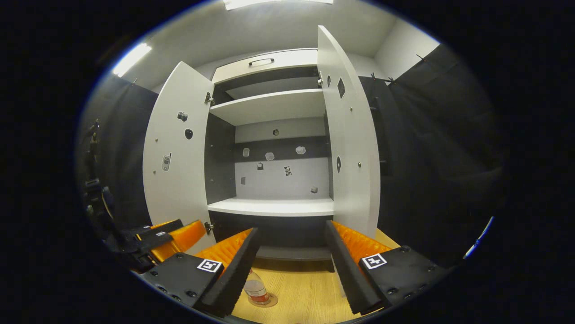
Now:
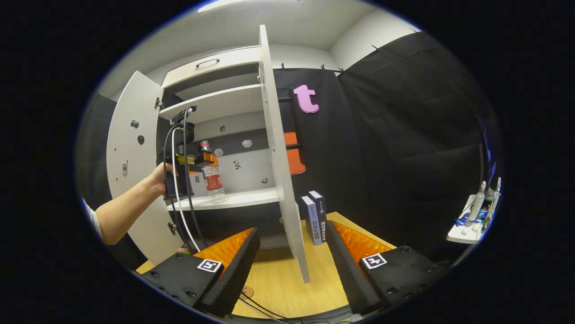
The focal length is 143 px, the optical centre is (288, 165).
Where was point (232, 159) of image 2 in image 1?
[282, 165]
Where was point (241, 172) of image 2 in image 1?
[291, 179]
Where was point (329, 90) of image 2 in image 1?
[382, 100]
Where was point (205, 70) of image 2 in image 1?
[259, 69]
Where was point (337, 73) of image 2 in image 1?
[387, 82]
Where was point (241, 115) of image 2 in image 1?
[297, 120]
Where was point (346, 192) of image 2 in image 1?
[390, 209]
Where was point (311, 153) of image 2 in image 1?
hidden
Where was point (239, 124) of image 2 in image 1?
[293, 129]
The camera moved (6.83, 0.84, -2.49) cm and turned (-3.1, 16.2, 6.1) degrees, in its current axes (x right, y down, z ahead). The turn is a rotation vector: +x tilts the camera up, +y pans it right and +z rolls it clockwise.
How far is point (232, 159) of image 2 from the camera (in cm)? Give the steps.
Match in image 1: (282, 165)
Lens distortion: small
Without the rotation = (282, 165) rotated by (3.1, -16.2, -6.1) degrees = (240, 160)
Parallax in x = 240 − 232 = 8 px, too small to triangulate
Depth ≈ 73.0 cm
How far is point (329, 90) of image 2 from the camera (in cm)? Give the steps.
Match in image 1: (382, 100)
Lens distortion: too large to triangulate
Depth ≈ 95.5 cm
